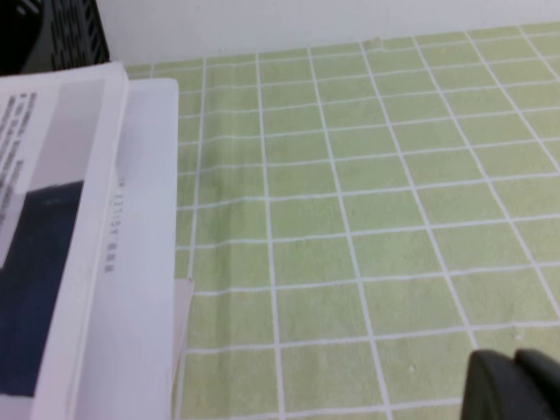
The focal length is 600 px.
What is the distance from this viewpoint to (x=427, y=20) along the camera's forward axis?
495 millimetres

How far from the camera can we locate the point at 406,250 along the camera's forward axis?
31.8 cm

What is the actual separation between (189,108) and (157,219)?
0.254 m

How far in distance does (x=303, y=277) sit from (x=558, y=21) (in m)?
0.338

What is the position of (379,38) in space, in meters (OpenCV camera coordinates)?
(0.081, -0.140, 0.497)

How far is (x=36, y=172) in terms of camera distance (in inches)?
7.65

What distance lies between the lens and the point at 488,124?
397mm

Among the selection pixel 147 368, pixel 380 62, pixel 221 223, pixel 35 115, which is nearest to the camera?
pixel 147 368

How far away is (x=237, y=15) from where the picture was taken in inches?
19.28

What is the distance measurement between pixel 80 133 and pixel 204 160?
18.2cm

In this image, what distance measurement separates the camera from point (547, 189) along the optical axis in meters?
0.347

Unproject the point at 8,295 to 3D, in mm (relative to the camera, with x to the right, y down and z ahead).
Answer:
(-70, 22, 154)

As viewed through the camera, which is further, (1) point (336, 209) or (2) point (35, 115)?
(1) point (336, 209)

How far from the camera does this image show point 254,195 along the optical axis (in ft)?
1.182

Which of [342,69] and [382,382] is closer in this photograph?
[382,382]

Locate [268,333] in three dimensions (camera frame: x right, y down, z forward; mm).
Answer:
(-5, 59, 284)

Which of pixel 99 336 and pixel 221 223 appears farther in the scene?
pixel 221 223

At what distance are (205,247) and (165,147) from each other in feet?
0.356

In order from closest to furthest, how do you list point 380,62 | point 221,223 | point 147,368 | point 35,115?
1. point 147,368
2. point 35,115
3. point 221,223
4. point 380,62

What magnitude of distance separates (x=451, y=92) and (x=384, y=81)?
0.049 meters

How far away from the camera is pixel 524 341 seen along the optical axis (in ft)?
0.896

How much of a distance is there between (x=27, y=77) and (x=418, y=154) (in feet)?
0.770

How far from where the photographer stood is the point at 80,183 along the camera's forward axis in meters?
0.187
